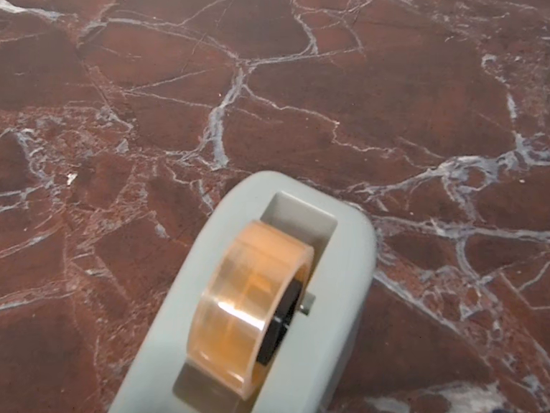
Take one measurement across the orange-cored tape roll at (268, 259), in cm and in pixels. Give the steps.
True span: about 2.0 cm
Opposite edges: (205, 289), (271, 318)
Span in pixels = sqrt((271 - 205)^2 + (318 - 289)^2) = 72 px
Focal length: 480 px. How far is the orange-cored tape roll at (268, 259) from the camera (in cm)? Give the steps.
Distance = focal length * true span / span in pixels = 480 * 2.0 / 72 = 13.3 cm
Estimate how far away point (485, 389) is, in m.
0.175
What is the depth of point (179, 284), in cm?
15.1
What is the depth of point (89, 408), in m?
0.166
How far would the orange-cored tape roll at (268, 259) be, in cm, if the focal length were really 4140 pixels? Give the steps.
Distance = focal length * true span / span in pixels = 4140 * 2.0 / 72 = 115.0 cm
